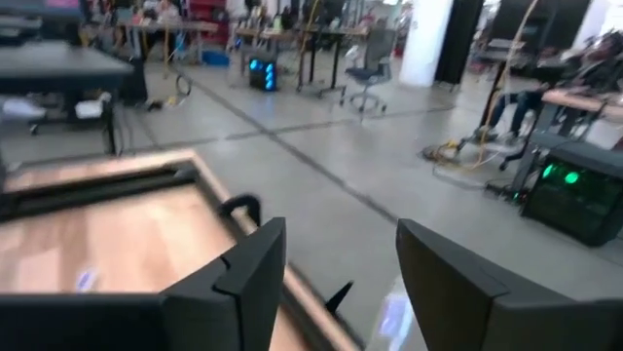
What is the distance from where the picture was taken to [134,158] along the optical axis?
704 millimetres

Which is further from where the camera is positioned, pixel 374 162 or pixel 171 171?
pixel 374 162

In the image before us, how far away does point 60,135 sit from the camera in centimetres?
277.7

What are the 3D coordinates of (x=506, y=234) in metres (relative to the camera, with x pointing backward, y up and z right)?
(-2.063, -0.383, 1.280)

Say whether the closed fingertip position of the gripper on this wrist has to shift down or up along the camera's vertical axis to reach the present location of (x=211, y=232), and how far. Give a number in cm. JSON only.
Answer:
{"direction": "down", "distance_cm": 7.4}

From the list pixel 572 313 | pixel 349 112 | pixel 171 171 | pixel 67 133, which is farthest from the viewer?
pixel 349 112

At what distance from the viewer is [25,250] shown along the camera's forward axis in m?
0.45

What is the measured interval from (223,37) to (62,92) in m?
5.67

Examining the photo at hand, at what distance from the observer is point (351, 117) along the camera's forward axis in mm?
4025

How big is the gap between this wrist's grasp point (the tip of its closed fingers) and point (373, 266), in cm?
168.4

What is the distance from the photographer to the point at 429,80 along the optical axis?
5.72 metres

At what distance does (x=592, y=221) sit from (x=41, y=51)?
9.527 ft

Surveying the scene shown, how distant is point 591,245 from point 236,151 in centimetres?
267.6

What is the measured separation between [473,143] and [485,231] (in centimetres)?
143.2

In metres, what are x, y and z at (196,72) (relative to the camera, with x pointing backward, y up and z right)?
(-5.507, 1.802, -2.013)

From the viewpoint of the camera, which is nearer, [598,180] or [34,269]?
[34,269]

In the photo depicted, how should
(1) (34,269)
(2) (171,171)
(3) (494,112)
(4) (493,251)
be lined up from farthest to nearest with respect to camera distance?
(3) (494,112), (4) (493,251), (2) (171,171), (1) (34,269)

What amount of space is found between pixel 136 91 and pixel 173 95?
1.869ft

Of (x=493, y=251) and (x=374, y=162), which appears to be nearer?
(x=493, y=251)

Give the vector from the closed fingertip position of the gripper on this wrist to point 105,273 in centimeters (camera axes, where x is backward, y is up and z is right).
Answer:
(-31.1, -11.2, -28.6)

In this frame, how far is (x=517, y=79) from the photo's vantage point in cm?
286.3

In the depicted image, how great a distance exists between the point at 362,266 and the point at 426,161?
1709mm

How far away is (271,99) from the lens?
4.43 meters

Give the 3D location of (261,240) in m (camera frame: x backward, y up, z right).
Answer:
(-0.086, -0.017, -0.014)

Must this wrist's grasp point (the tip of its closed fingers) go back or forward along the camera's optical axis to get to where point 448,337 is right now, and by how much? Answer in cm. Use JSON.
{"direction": "back", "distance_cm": 3.6}

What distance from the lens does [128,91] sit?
3.62 metres

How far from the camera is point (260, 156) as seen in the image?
110.22 inches
